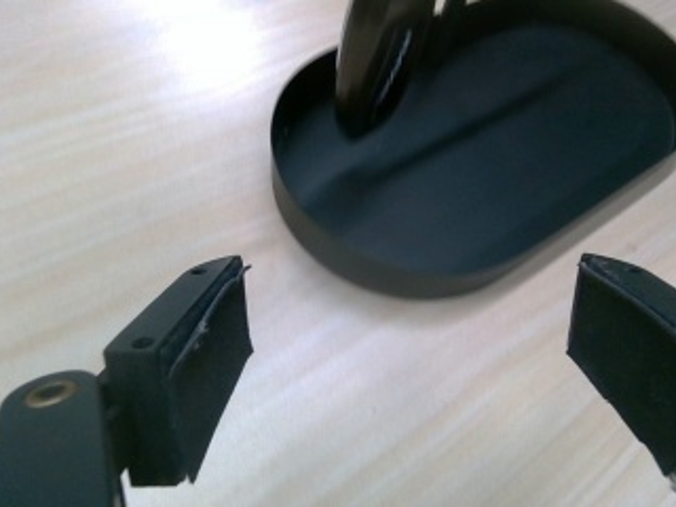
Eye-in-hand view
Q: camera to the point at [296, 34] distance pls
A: 303 millimetres.
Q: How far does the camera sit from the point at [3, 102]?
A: 252 millimetres.
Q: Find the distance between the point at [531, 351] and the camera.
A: 211 millimetres.
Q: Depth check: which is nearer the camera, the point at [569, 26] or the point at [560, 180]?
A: The point at [560, 180].
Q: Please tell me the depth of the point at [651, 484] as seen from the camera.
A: 186 millimetres.
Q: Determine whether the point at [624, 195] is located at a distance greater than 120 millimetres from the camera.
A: Yes.
